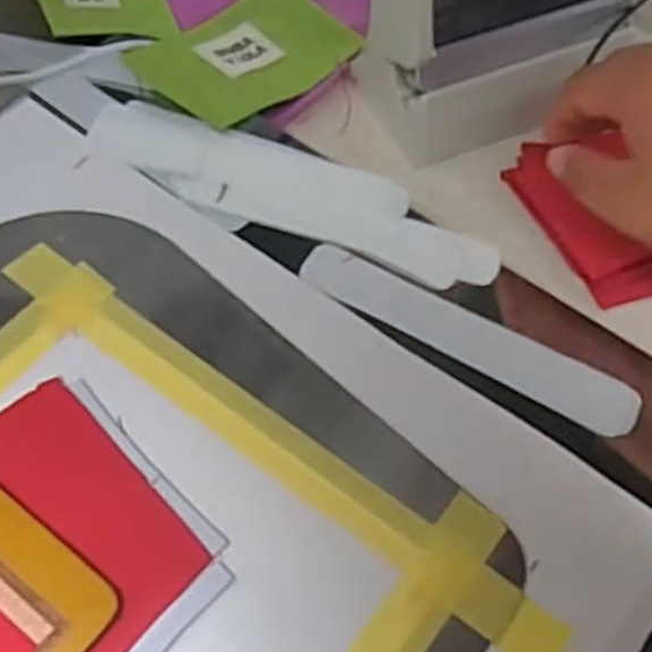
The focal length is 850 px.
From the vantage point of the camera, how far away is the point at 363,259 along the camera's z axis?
0.426 metres

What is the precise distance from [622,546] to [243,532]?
154 mm

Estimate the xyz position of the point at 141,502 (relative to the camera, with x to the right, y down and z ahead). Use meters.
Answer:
(-0.076, 0.073, 0.346)

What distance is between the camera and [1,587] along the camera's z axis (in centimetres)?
32.2

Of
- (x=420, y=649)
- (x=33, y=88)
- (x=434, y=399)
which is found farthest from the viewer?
(x=33, y=88)

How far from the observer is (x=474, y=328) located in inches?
16.17

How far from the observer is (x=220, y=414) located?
0.373 meters

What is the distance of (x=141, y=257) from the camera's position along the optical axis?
415 mm

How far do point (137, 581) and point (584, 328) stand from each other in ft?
0.805

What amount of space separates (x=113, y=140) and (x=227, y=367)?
0.153 meters

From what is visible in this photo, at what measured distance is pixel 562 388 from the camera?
15.48 inches

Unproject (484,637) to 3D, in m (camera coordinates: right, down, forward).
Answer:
(0.062, 0.122, 0.332)

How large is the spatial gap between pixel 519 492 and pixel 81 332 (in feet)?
0.682

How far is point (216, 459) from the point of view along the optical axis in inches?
14.16

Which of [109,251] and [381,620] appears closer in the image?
[381,620]

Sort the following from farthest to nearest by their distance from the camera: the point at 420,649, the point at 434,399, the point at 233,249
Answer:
1. the point at 233,249
2. the point at 434,399
3. the point at 420,649

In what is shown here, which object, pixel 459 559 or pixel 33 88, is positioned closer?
pixel 459 559

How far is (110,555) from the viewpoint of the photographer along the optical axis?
0.332 meters

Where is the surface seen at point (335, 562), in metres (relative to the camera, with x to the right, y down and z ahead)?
(0.004, 0.095, 0.341)

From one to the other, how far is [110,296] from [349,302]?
114 mm

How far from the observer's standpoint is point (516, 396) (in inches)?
15.28

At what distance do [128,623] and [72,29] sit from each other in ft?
1.138

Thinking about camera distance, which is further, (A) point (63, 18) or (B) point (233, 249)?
(A) point (63, 18)
